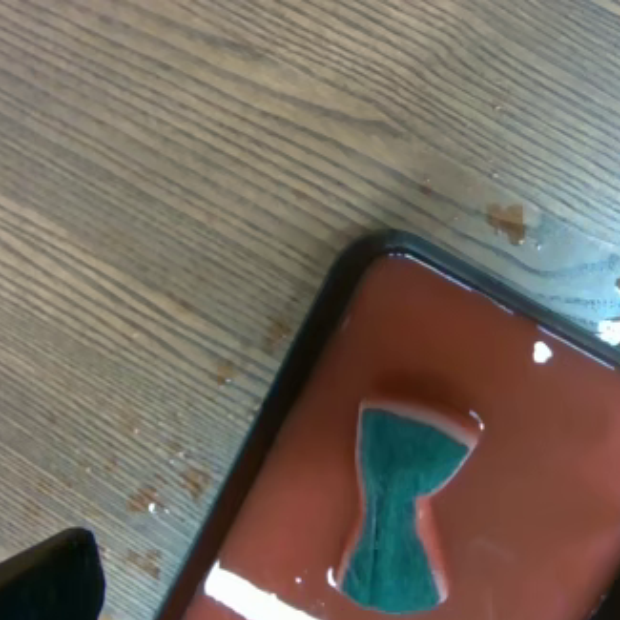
Are my fingertips within 7 cm of the sponge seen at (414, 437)? (yes/no)
No

